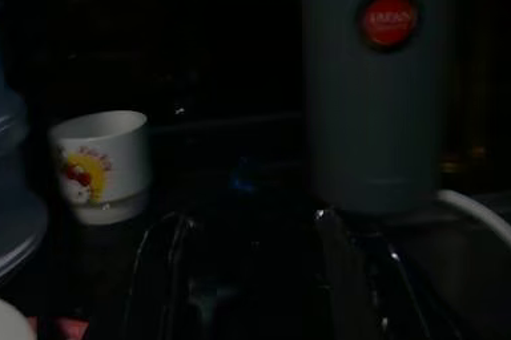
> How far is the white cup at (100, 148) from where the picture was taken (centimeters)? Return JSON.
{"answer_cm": 44.4}
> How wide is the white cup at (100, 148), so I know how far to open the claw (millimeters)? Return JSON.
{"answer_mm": 77}
